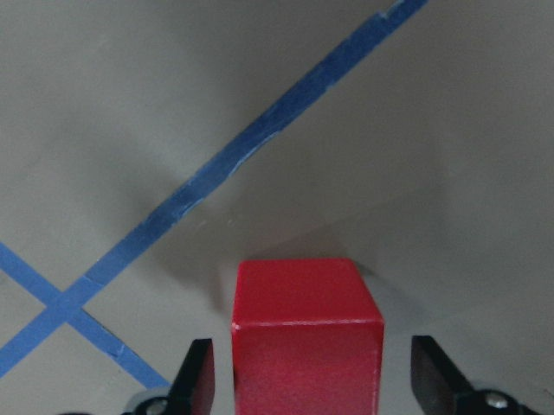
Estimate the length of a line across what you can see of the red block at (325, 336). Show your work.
True size ≈ 4.9 cm
Edge pixels: (232, 336), (383, 336)
Size in the image = 383 − 232 = 151 px
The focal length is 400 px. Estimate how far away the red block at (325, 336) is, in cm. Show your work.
Depth = focal length × true size ÷ size in the image = 400 × 4.9 ÷ 151 = 13.0 cm
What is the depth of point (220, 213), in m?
0.168
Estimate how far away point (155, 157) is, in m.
0.159
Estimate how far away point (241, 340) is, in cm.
12.7
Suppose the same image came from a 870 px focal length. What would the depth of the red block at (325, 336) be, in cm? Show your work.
Depth = focal length × true size ÷ size in the image = 870 × 4.9 ÷ 151 = 28.2 cm
